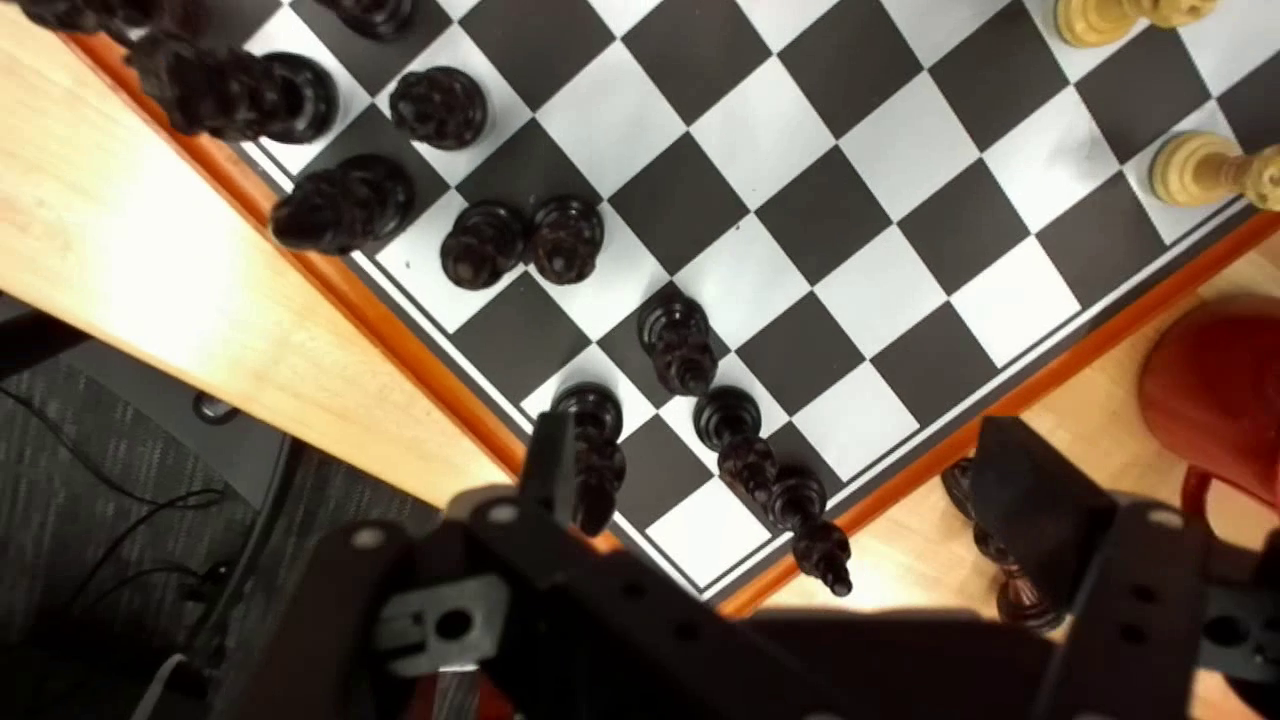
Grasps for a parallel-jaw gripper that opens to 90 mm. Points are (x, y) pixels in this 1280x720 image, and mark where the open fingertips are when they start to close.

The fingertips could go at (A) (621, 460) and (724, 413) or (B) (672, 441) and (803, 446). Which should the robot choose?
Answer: B

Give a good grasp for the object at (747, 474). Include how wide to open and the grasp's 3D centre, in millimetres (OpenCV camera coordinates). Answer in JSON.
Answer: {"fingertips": [[686, 464], [789, 419]], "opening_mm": 42, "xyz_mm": [36, 31, 276]}

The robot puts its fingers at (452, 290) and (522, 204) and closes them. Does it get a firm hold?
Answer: No

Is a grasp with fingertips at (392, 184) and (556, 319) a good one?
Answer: No

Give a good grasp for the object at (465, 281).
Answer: [[470, 160], [498, 329]]

